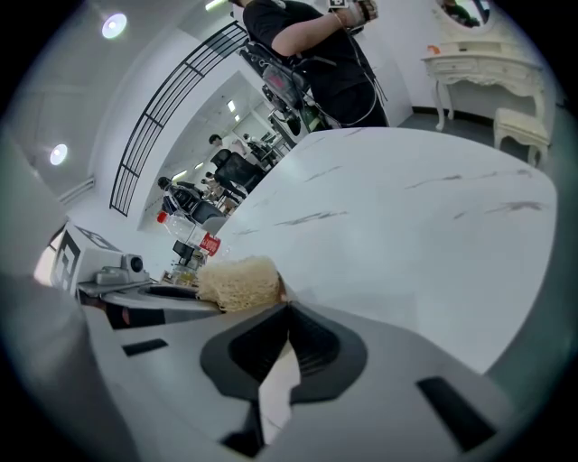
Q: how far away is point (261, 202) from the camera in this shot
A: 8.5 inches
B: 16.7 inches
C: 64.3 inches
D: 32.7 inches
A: B
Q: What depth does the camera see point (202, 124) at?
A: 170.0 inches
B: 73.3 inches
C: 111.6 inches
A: C
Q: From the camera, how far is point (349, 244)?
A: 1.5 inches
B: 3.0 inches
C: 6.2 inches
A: C
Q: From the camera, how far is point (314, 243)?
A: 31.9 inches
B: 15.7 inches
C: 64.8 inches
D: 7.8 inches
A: D
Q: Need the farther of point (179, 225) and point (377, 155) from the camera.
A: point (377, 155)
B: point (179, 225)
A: B
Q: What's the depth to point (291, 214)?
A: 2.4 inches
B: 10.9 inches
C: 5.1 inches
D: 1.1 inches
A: B
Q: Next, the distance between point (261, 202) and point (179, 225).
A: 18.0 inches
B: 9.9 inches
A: B
